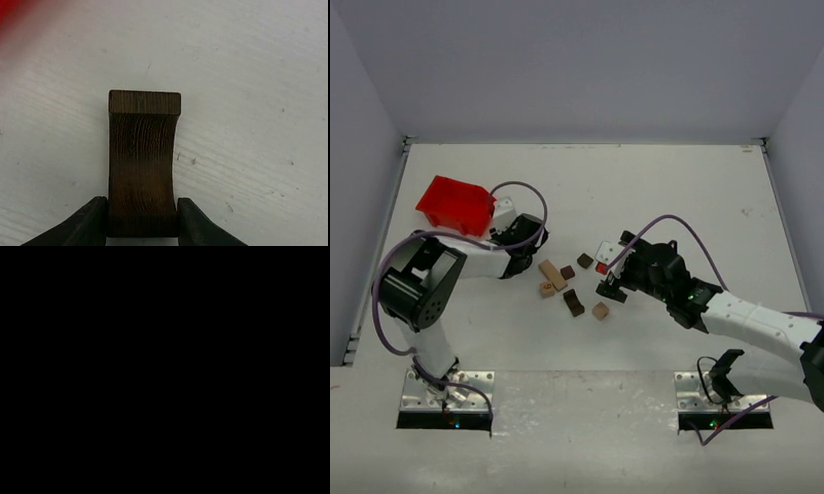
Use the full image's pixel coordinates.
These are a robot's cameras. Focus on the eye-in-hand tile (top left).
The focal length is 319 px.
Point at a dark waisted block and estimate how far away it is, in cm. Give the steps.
Position in the image: (143, 144)
Opposite edges: (142, 237), (145, 91)
Apparent size = √((145 − 142)² + (237 − 91)²) = 146 px
Physical size ≈ 6.2 cm
Depth = focal length × physical size / apparent size = 319 × 6.2 / 146 = 13.5 cm
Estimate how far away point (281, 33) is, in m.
0.168
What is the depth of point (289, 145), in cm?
16.9
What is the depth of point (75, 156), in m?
0.155
